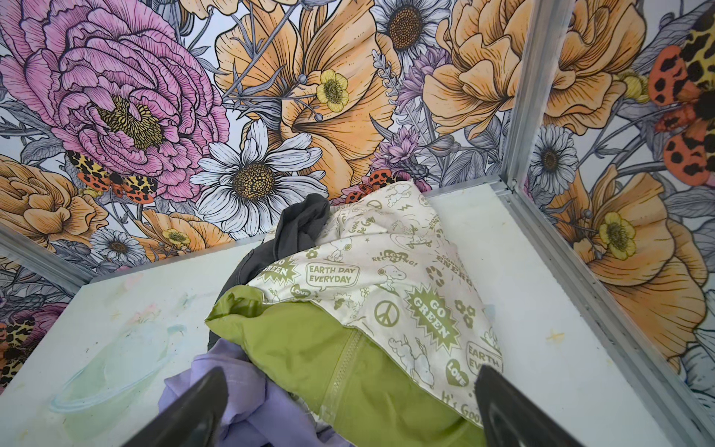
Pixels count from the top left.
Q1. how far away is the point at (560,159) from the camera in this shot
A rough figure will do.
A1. The distance from the camera to the point at (560,159) is 0.44 metres.

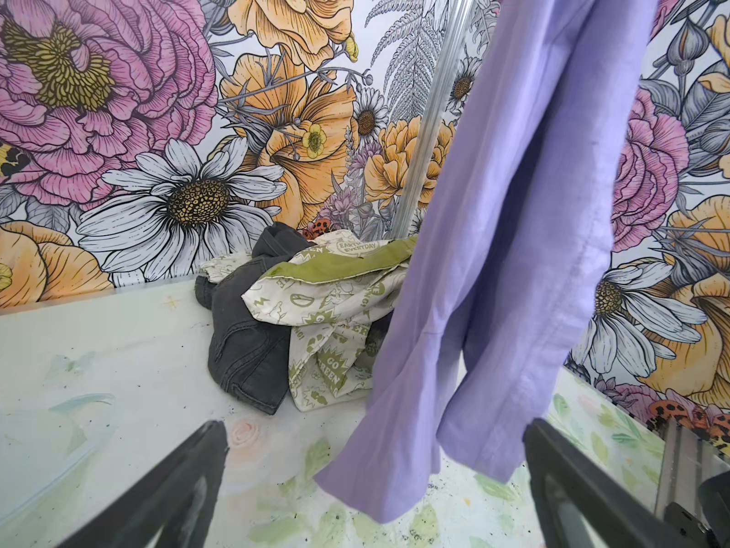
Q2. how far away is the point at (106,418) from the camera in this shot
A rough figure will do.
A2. The distance from the camera to the point at (106,418) is 0.36 metres.

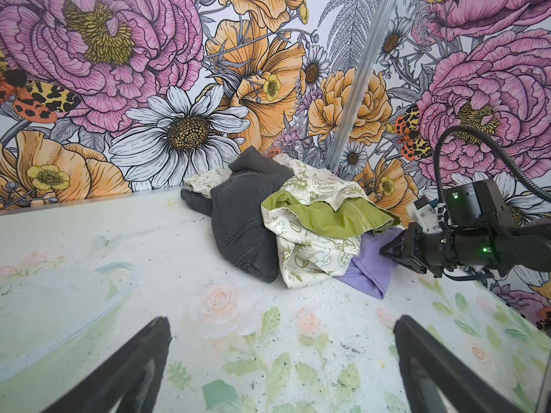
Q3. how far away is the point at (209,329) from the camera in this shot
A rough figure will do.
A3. The distance from the camera to the point at (209,329) is 0.36 metres.

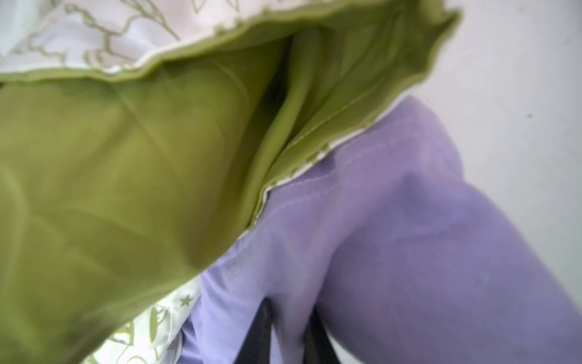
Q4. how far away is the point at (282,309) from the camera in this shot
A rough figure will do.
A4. The distance from the camera to the point at (282,309) is 0.08 metres.

